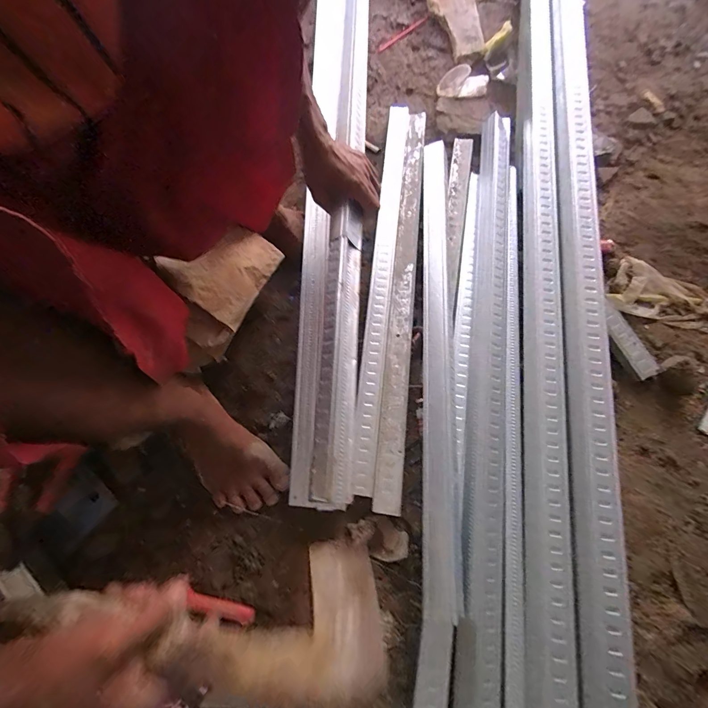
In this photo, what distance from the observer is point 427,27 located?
0.790m

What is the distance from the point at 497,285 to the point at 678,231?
378mm

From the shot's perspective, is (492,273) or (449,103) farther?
(449,103)

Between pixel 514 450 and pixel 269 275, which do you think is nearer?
pixel 514 450

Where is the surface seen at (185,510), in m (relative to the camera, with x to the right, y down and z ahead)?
(-0.226, 0.210, 0.479)

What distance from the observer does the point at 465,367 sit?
1.682 feet

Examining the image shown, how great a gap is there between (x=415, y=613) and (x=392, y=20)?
45.21 inches

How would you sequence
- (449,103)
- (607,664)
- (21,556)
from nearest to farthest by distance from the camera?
(607,664) < (21,556) < (449,103)

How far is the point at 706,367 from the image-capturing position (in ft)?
1.759

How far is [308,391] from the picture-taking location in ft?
1.627

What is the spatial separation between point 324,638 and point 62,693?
0.552 ft

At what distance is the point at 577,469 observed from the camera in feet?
1.267

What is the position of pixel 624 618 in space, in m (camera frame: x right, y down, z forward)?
(0.253, 0.247, 0.334)

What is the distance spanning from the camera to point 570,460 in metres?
0.394

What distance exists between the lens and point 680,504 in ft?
1.539

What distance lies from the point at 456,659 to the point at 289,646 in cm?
22.7

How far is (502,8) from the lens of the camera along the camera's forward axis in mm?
779

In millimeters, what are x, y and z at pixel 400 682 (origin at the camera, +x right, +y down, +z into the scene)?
(53, 375, 408)

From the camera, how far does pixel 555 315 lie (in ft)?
1.511

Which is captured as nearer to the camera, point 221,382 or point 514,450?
point 514,450

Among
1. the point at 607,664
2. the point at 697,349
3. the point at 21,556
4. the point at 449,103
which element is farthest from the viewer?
the point at 449,103

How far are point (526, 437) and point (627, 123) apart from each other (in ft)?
2.264

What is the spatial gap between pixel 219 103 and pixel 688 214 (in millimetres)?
769
